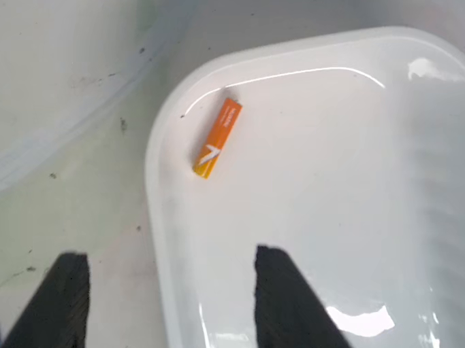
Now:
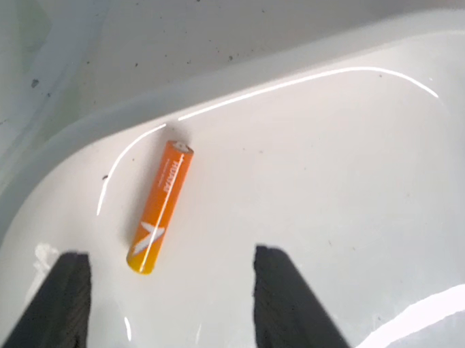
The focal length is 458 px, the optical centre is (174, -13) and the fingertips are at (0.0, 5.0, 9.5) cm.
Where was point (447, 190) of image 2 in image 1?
[385, 146]
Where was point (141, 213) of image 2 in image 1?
[205, 139]
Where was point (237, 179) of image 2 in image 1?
[266, 127]
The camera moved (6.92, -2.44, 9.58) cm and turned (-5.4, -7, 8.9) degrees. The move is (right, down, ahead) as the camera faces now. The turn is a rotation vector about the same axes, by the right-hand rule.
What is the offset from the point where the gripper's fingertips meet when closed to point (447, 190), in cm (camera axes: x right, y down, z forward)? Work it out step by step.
Match in image 1: (385, 146)
Lens distortion: small
Corrected for the turn = (385, 146) rotated by (5.4, 7, -8.9) degrees = (471, 68)
Parallax in y = 68 - 190 = -122 px
Pixels from centre = 68 - (-13) = 81 px
Depth = (focal length × move down - pixels from centre × move ahead) / parallax = (458 × (-2.44) - 81 × 9.58) / (-122) = (-1117.52 - 775.98) / (-122) = -1893.5 / (-122) = 15.5 cm
Right of the camera ≈ 9.2 cm
Down from the camera ≈ 6.5 cm
From the fingertips = (right, down, depth) - fingertips = (9.2, 6.5, 15.5) - (0.0, 5.0, 9.5) = (9.2, 1.5, 6.0) cm
Is that point where the fingertips would close? no
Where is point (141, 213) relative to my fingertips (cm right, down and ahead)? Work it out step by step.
Match in image 1: (205, 139)
Lens distortion: small
Corrected for the turn = (205, 139) rotated by (5.4, 7, -8.9) degrees = (280, 84)
Parallax in x = 280 - 141 = 139 px
Pixels from centre = 280 - 174 = 106 px
Depth = (focal length × move right - pixels from centre × move ahead) / parallax = (458 × 6.92 - 106 × 9.58) / 139 = (3169.36 - 1015.48) / 139 = 2153.88 / 139 = 15.5 cm
Right of the camera ≈ -1.1 cm
Down from the camera ≈ 7.1 cm
From the fingertips = (right, down, depth) - fingertips = (-1.1, 7.1, 15.5) - (0.0, 5.0, 9.5) = (-1.1, 2.1, 6.0) cm
Is that point where the fingertips would close? no
